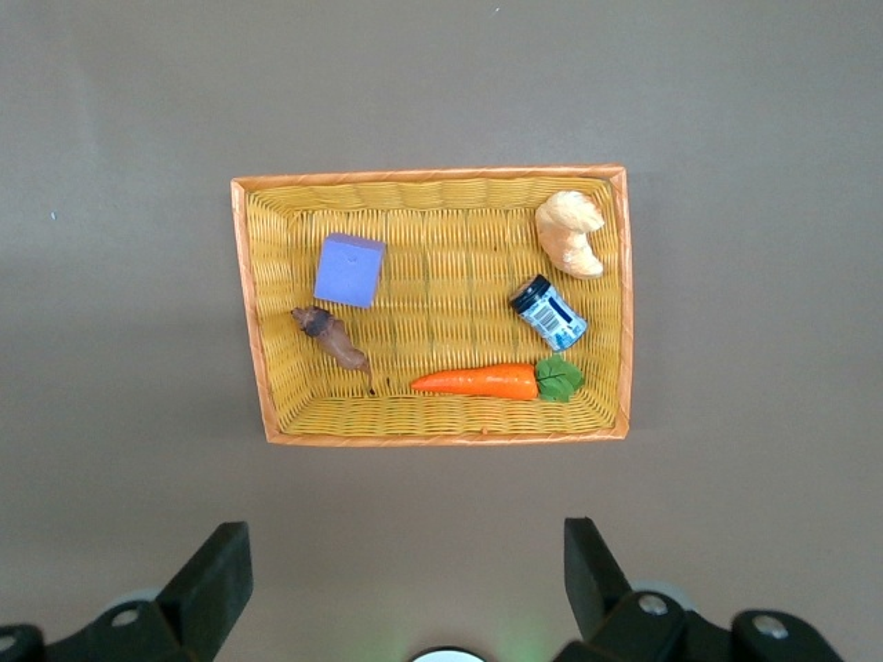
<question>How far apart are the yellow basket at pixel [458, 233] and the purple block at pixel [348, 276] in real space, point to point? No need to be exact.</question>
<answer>Roughly 5 inches in a straight line.</answer>
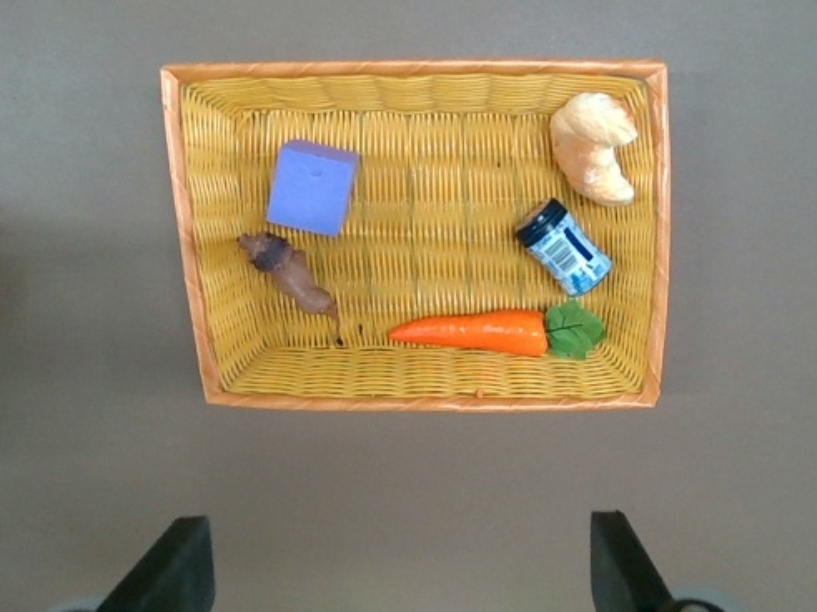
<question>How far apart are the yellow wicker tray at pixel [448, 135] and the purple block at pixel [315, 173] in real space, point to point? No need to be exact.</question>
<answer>Roughly 5 inches in a straight line.</answer>
